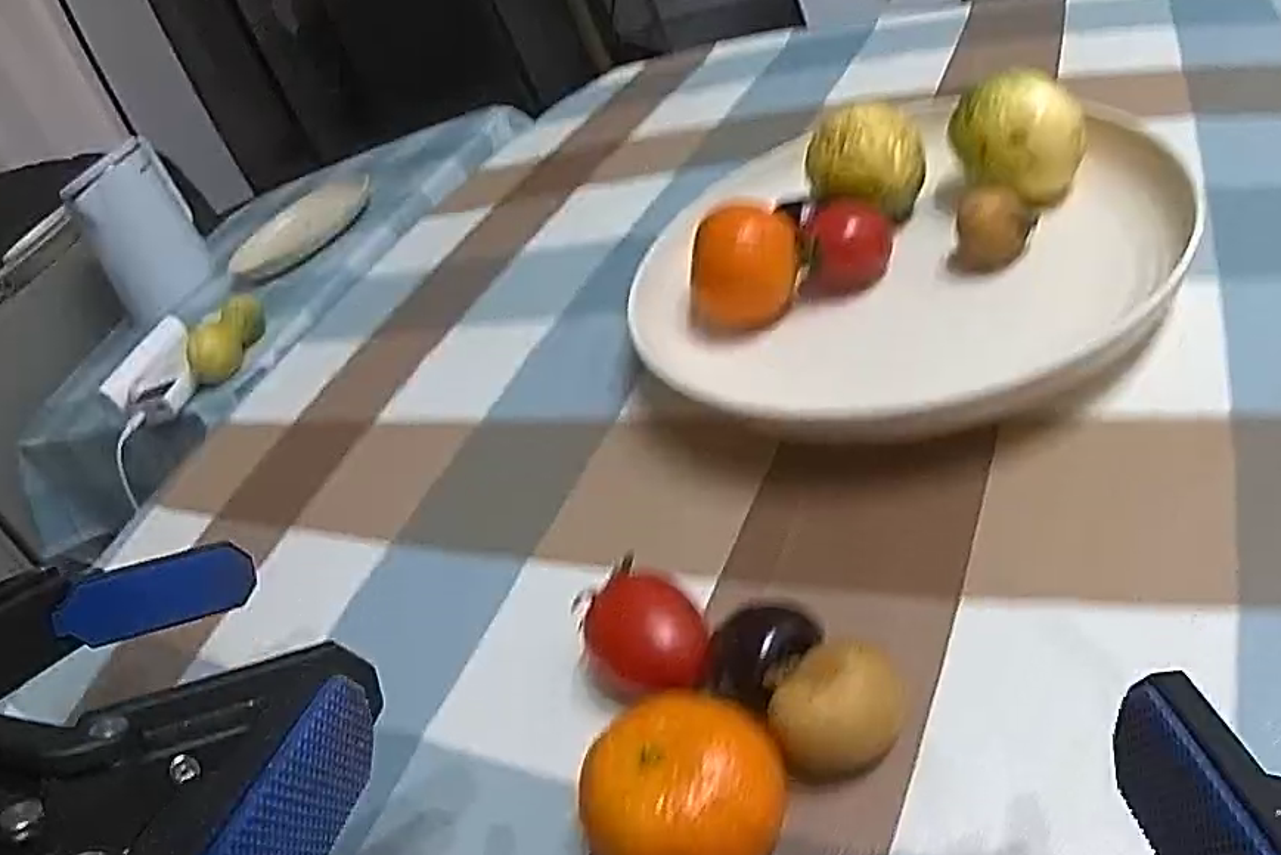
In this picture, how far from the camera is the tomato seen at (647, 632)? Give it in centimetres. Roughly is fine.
20 centimetres.
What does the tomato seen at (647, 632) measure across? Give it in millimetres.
33 millimetres.
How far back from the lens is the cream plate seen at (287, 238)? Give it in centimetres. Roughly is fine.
94 centimetres.
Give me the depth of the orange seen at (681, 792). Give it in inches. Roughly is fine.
6 inches.
